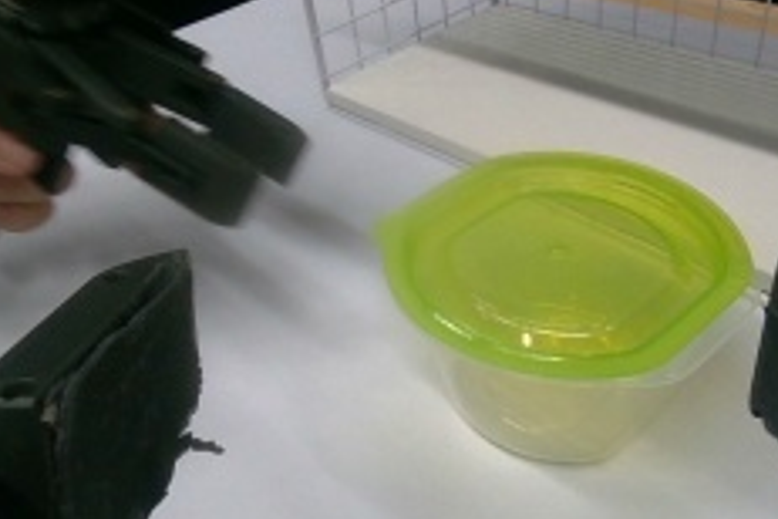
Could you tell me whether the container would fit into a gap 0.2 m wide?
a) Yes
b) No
a
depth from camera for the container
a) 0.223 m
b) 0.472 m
a
